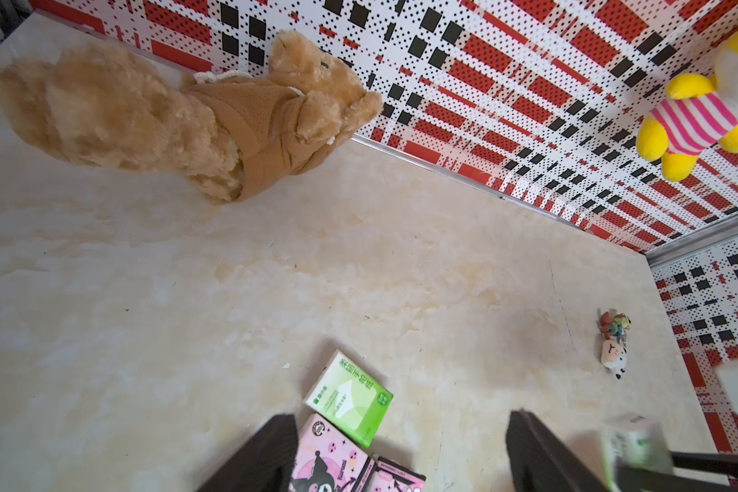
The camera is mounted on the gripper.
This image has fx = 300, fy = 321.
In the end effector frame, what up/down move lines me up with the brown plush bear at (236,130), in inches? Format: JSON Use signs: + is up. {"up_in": 2.6}
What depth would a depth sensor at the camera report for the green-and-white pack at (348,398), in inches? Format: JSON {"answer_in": 11.2}
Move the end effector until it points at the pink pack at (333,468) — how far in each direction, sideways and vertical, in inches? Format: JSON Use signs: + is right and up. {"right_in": -2.3, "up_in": -7.1}
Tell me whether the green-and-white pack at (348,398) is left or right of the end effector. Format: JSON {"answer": "left"}
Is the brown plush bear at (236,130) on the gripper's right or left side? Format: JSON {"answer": "left"}
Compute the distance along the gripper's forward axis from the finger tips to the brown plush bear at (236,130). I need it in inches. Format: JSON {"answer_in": 8.5}
